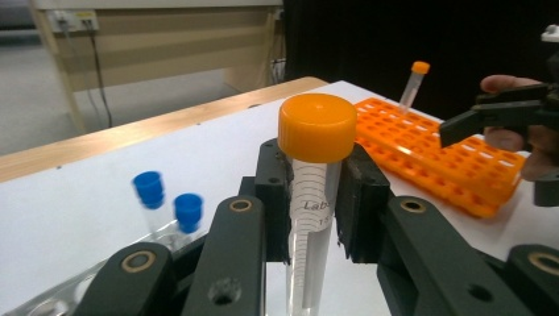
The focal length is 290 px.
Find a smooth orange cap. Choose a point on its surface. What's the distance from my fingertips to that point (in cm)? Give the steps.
Where the fingertips would meet: at (304, 163), depth: about 11.2 cm
Smooth orange cap: at (317, 127), depth: about 7.9 cm
Forward = object depth - fingertip depth = 7.9 - 11.2 = -3.3 cm
Right of the fingertips: about 0.1 cm
Down from the fingertips: about -1.0 cm
Straight-line distance = sqrt(forward^2 + right^2 + down^2) = sqrt((-3.3)^2 + 0.1^2 + (-1.0)^2) = 3.4 cm
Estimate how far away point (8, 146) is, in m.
1.488
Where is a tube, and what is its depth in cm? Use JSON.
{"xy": [310, 223], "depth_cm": 9.5}
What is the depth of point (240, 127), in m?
0.482
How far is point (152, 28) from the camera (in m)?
1.413
